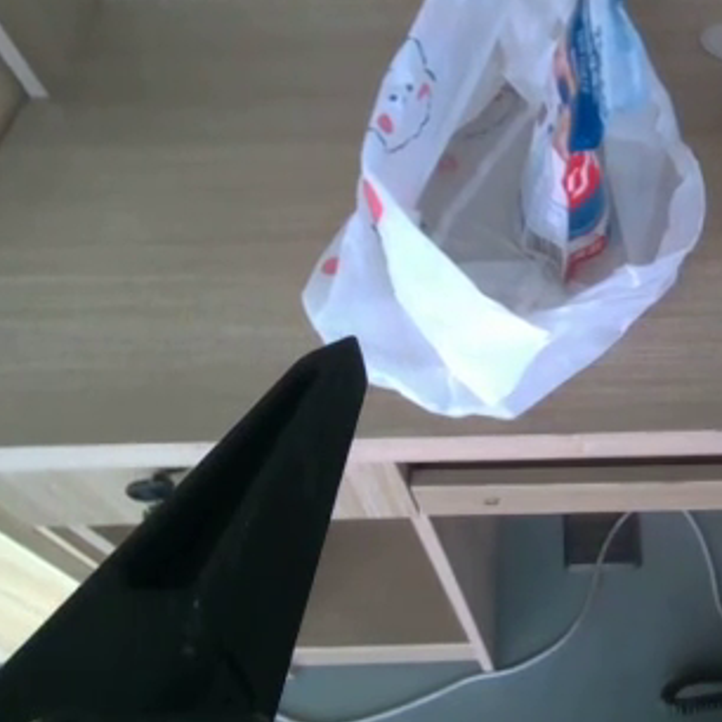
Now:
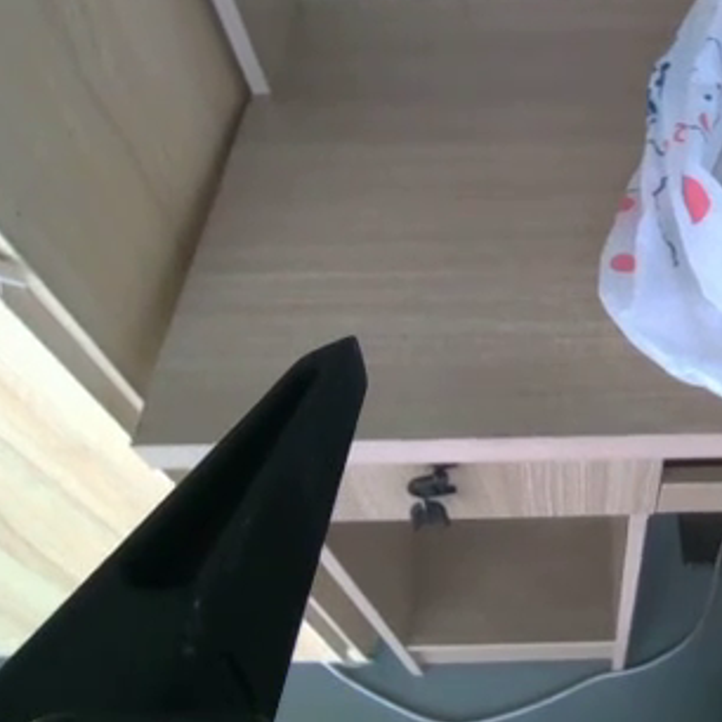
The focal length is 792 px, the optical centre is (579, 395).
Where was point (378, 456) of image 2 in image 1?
[80, 461]
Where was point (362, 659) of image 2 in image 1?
hidden
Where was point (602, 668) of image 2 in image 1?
[473, 670]
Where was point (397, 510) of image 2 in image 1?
[136, 514]
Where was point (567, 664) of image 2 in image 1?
[436, 665]
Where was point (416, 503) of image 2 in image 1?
[144, 507]
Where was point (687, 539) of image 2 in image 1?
[569, 539]
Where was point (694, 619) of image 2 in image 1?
[571, 620]
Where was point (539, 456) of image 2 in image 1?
hidden
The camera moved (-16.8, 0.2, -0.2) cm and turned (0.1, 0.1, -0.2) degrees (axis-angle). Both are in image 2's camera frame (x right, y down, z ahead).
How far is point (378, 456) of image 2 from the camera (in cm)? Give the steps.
Match in image 1: (80, 461)
Lens distortion: small
With the camera's turn undone = (80, 461) rotated by (-0.1, -0.1, 0.2) degrees = (78, 461)
Parallax in x = 78 - 378 = -300 px
Pixels from centre = 78 - 579 = -501 px
Depth = (focal length * move right - pixels from centre * move ahead) / parallax = (792 * (-16.8) - (-501) * (-0.2)) / (-300) = (-13305.6 - 100.2) / (-300) = -13405.8 / (-300) = 44.7 cm
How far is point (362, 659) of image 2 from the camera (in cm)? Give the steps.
Match in image 1: hidden, so can't triangulate
Estimated depth: about 99.6 cm
